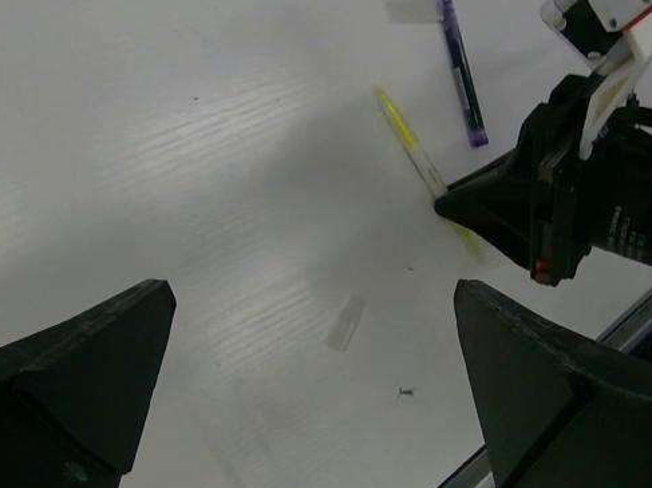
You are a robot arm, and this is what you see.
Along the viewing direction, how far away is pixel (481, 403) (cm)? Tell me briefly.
The estimated depth of pixel (481, 403) from the camera is 12.7 centimetres.
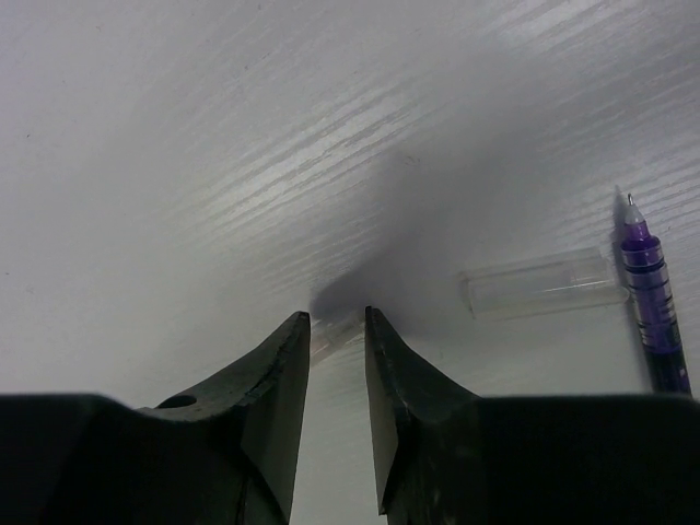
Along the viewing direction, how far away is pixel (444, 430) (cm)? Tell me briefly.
The estimated depth of pixel (444, 430) from the camera is 4.2 centimetres.
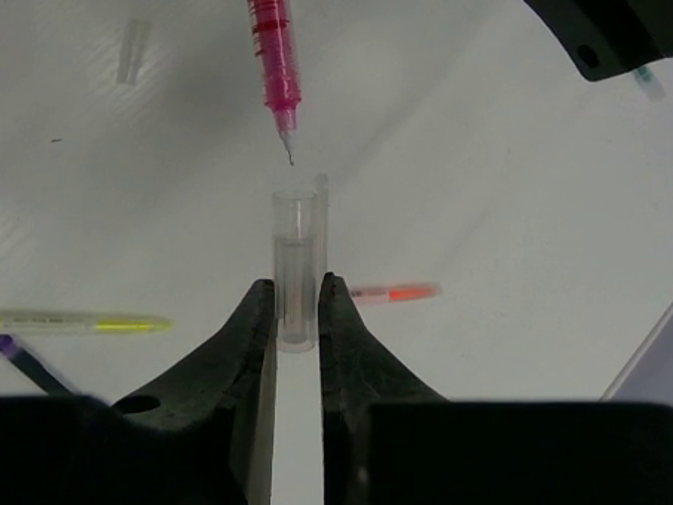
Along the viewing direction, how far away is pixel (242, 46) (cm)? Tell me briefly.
The estimated depth of pixel (242, 46) from the camera is 32.6 centimetres.
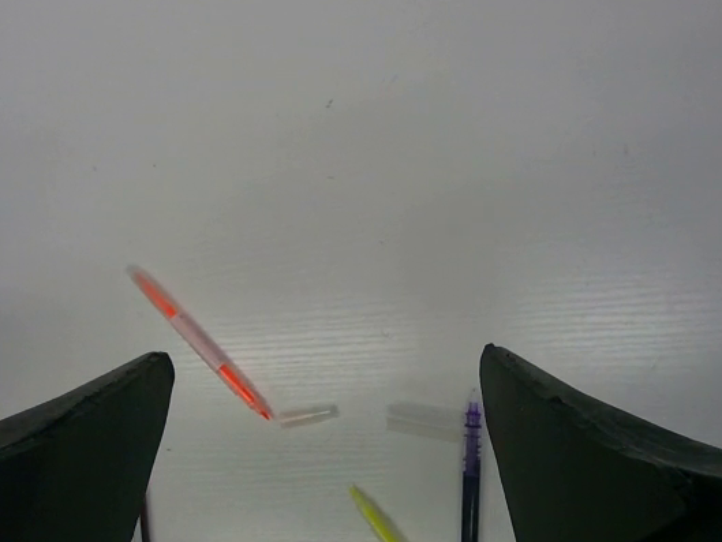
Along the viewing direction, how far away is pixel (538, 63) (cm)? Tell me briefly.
The estimated depth of pixel (538, 63) from the camera is 32.7 centimetres.
